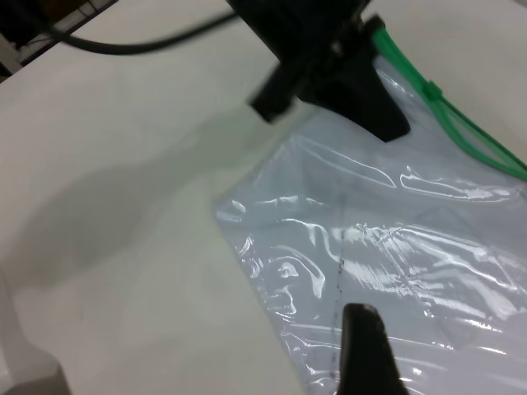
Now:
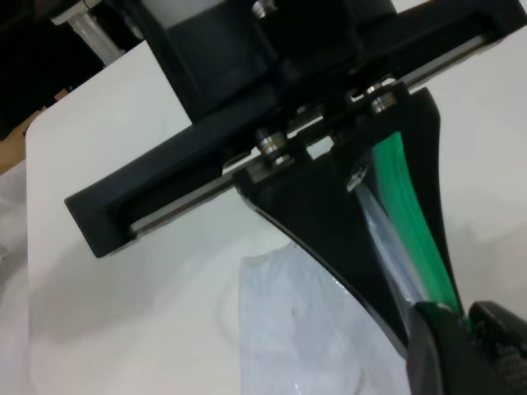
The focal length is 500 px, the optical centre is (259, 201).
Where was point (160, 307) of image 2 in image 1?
[140, 259]
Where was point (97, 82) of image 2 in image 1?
[27, 76]
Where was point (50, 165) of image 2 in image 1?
out of view
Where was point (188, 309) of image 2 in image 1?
[166, 256]
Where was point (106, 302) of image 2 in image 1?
[86, 263]
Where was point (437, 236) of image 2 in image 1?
moved
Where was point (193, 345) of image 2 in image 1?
[176, 281]
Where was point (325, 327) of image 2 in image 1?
[280, 251]
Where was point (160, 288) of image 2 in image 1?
[137, 244]
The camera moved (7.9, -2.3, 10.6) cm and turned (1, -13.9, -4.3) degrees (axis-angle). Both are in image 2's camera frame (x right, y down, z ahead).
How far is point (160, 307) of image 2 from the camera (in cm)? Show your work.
Match in image 1: (140, 259)
Lens distortion: small
Corrected for the turn = (140, 259) rotated by (-1, 13.9, 4.3) degrees = (259, 262)
Disparity in x = 259 − 160 = 99 px
Pixels from centre = 259 − 259 = 0 px
Depth = (focal length × move right − pixels from centre × move ahead) / disparity = (500 × 7.9 − 0 × 10.6) / 99 = (3950 − 0) / 99 = 3950 / 99 = 39.9 cm
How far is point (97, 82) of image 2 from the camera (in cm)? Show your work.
Match in image 1: (27, 76)
Lens distortion: small
Corrected for the turn = (27, 76) rotated by (-1, 13.9, 4.3) degrees = (171, 83)
Disparity in x = 171 − 97 = 74 px
Pixels from centre = 171 − 259 = -88 px
Depth = (focal length × move right − pixels from centre × move ahead) / disparity = (500 × 7.9 − (-88) × 10.6) / 74 = (3950 − (-932.8)) / 74 = 4882.8 / 74 = 66.0 cm
